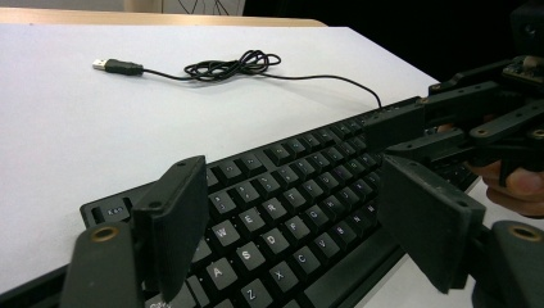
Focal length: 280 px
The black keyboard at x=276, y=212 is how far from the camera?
18.2 centimeters
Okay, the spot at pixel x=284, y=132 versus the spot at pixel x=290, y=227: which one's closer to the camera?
the spot at pixel x=290, y=227
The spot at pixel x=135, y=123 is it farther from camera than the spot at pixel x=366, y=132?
yep
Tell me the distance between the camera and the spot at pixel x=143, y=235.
7.0 centimeters
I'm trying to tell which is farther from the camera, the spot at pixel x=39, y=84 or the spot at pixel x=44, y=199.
the spot at pixel x=39, y=84
